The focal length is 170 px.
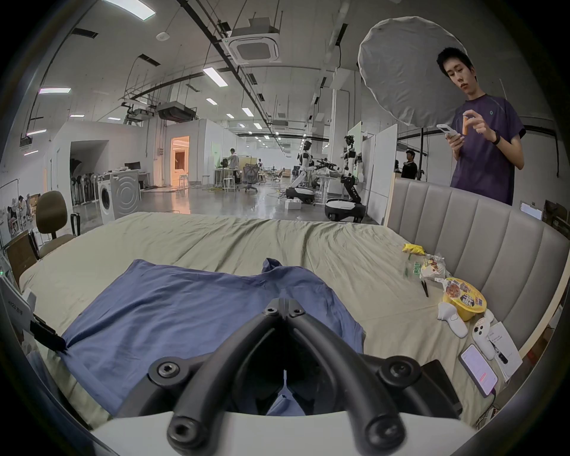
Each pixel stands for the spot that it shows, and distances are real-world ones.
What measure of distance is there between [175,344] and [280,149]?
7411mm

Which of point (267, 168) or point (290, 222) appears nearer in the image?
point (290, 222)

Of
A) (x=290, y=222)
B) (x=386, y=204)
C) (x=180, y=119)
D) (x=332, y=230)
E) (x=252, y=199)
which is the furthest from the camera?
(x=180, y=119)

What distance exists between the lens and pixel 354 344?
264mm

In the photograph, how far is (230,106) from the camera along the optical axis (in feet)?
19.837

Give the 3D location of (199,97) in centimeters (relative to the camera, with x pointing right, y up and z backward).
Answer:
(-379.7, 577.9, -531.1)

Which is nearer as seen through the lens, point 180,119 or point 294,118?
point 180,119

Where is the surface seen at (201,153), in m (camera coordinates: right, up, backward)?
(-3.526, 3.130, -6.079)

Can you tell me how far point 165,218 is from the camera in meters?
0.925

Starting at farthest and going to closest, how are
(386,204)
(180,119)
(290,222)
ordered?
(180,119) > (386,204) > (290,222)

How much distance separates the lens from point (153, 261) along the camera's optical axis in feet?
1.519

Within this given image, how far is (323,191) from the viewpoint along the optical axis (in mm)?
4470

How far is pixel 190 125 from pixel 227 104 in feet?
6.128

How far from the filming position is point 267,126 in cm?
673.1

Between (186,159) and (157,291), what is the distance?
25.778ft

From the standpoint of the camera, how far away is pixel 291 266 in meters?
0.497

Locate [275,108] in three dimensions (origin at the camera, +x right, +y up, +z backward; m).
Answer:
(-0.489, 5.642, -6.680)

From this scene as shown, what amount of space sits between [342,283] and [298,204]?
10.138ft

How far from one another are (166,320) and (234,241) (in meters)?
0.437

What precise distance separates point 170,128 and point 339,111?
716.4cm

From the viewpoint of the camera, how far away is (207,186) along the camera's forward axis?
6.095m

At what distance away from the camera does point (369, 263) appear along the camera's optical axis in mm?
587
